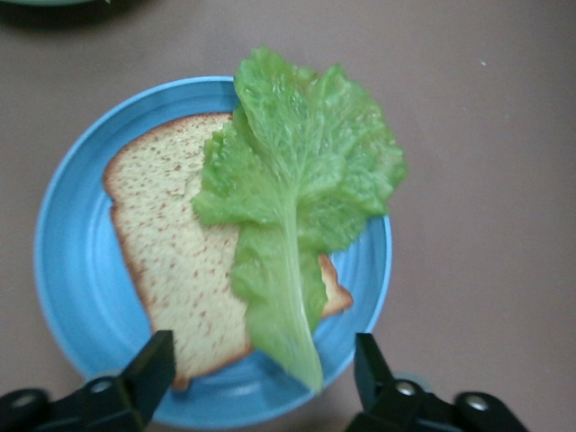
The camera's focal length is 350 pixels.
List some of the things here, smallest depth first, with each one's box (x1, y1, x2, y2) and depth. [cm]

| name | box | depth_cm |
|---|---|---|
| green lettuce leaf | [193, 47, 406, 392] | 18.9 |
| bread slice | [103, 113, 353, 390] | 19.4 |
| blue plate | [34, 76, 392, 428] | 19.5 |

